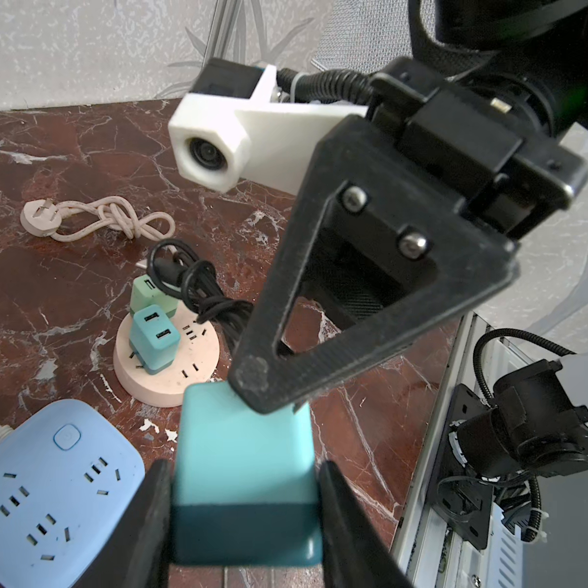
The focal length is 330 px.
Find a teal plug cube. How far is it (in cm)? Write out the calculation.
Pixel: (155, 335)
Edge pixels: (134, 350), (173, 324)
Span in the image = sqrt((173 - 134)^2 + (350 - 324)^2) = 47 px
Physical span: about 4.2 cm
Depth = focal length * physical span / span in the image = 330 * 4.2 / 47 = 29.5 cm
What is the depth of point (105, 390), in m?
0.307
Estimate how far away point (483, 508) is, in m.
0.372
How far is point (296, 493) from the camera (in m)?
0.085
